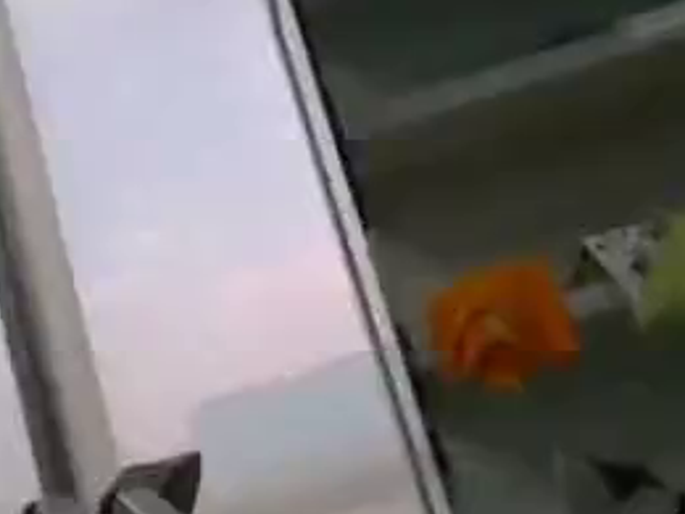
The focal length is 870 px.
Question: Checking: how far is the spot at 567,64 from the spot at 272,301? Give it in metres.
Answer: 0.8

Question: Can you estimate how far the spot at 151,317 is from the spot at 19,383? Give it in metres.
Answer: 0.3

Question: From the camera's point of view, is the spot at 272,301 or the spot at 567,64 farther away?
Answer: spot at 272,301

